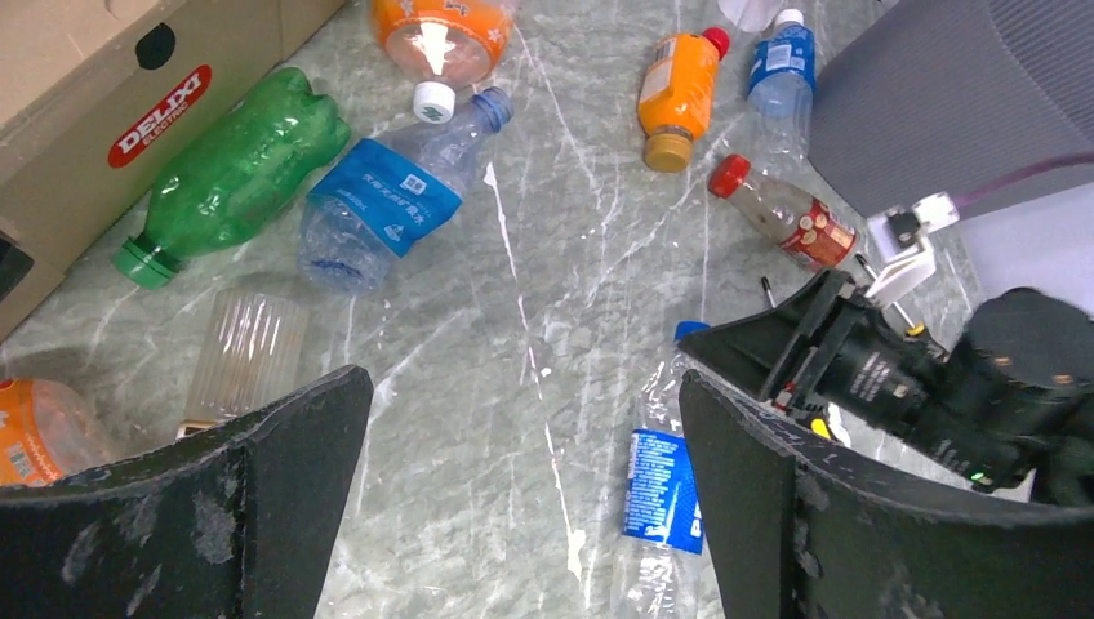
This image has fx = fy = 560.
What's the real length of the orange bottle near (677, 87), longest dimension?
1: 4 centimeters
2: 8 centimeters
3: 12 centimeters
4: 6 centimeters
Answer:
3: 12 centimeters
gripper aperture needed for the orange bottle near (677, 87)?
1: 6 centimeters
2: 4 centimeters
3: 2 centimeters
Answer:
1: 6 centimeters
